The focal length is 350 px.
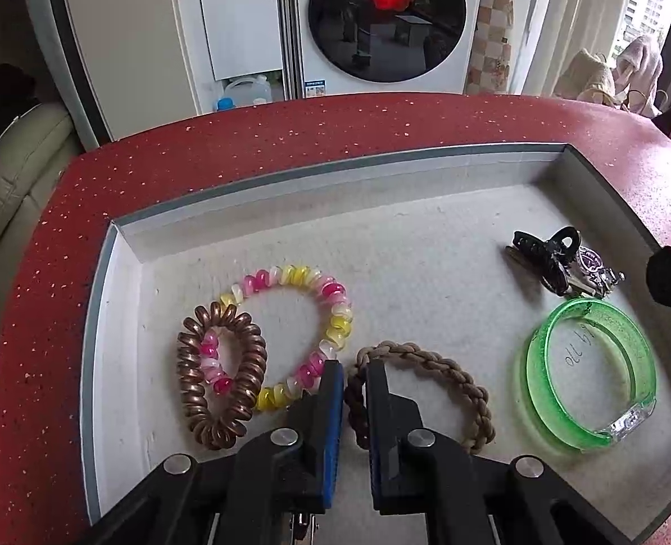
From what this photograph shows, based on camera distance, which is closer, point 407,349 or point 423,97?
point 407,349

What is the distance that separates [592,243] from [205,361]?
22.6cm

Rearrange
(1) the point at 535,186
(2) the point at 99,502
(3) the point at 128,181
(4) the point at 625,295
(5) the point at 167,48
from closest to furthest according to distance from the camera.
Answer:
(2) the point at 99,502 < (4) the point at 625,295 < (1) the point at 535,186 < (3) the point at 128,181 < (5) the point at 167,48

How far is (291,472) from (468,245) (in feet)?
0.482

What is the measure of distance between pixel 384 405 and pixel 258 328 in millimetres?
71

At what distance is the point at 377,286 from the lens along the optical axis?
16.2 cm

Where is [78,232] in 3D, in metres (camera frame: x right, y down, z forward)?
(-0.192, -0.031, 0.206)

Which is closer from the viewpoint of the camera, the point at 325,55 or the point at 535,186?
the point at 535,186

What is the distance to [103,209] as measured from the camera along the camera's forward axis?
0.217 meters

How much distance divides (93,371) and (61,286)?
112 mm

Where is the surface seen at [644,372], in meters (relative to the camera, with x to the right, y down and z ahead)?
(0.151, 0.049, 0.114)

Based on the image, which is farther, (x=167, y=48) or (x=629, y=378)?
(x=167, y=48)

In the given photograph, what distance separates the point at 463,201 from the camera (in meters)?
0.196

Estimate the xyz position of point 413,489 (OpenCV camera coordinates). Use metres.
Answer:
(0.017, 0.048, 0.064)

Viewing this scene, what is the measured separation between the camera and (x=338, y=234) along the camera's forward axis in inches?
7.18

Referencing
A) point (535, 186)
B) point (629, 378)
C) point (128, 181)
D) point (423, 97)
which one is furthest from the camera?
point (423, 97)

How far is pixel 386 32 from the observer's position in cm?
87.9

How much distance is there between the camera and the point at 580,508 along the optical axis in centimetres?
4.4

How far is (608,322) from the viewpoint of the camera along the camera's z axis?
135 millimetres

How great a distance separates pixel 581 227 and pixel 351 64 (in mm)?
1004

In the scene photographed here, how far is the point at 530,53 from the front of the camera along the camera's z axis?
0.985 meters

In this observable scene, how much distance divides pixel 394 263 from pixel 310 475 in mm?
119

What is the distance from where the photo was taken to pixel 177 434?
12.4 centimetres
